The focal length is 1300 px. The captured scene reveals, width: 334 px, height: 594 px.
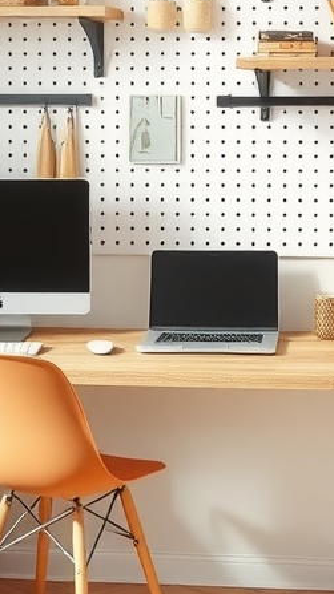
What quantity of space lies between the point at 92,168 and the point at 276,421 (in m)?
0.88

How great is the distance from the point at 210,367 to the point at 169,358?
0.15m

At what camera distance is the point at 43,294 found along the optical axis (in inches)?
137

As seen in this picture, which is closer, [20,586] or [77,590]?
[77,590]

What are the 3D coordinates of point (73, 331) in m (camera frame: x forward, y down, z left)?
(3.64, 0.09, 0.26)

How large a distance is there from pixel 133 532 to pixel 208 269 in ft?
2.39

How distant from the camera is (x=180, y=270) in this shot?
3551 mm

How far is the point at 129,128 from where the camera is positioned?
3649mm

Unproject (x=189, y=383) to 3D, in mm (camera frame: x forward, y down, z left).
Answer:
(3085, 203, -53)

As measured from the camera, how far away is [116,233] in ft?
12.1

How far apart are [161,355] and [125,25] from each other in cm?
97

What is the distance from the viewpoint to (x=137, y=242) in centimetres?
368

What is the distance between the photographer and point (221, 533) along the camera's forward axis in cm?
374

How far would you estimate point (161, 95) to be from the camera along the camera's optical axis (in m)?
3.62

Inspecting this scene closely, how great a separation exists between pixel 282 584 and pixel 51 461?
1.00 metres

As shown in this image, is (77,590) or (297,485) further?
(297,485)

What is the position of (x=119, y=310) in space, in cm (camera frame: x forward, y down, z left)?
(371, 4, 14)

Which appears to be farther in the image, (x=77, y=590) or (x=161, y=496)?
(x=161, y=496)

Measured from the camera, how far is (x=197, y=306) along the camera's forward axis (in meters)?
3.53

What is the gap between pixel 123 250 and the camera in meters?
3.68

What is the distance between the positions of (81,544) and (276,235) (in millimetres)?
1050
